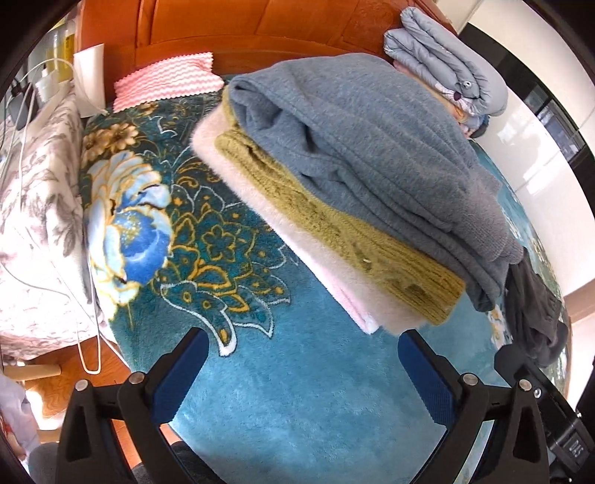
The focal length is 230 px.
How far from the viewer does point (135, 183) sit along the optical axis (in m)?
0.211

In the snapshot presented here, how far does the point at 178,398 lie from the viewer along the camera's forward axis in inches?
2.66

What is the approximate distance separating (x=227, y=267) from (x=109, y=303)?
131 millimetres

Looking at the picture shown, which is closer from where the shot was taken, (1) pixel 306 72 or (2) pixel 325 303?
(1) pixel 306 72

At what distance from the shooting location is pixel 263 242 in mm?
242

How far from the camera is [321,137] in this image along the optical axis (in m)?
0.127

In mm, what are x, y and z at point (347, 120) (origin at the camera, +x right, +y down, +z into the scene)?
(29, -89, 122)

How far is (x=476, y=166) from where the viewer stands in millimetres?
150

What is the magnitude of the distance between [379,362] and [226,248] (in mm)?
200

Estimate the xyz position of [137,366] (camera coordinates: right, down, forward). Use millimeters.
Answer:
(-146, 93, 150)

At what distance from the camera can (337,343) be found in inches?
8.49

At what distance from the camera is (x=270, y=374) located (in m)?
0.186

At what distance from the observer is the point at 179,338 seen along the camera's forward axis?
174mm

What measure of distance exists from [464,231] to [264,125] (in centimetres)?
15.3

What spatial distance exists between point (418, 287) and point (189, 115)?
1.348ft

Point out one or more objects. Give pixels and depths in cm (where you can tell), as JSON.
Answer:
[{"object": "orange wooden headboard", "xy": [260, 29]}, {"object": "dark grey garment", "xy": [531, 309]}, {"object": "olive knitted sweater", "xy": [334, 223], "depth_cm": 17.0}, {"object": "grey-blue sweater", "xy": [353, 148], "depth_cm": 12.3}, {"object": "grey floral pillow", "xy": [37, 185]}, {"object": "pink-and-white wavy cloth", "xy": [163, 82]}]

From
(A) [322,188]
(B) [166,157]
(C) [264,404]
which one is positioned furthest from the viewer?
(B) [166,157]

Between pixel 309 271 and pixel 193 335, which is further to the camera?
pixel 309 271
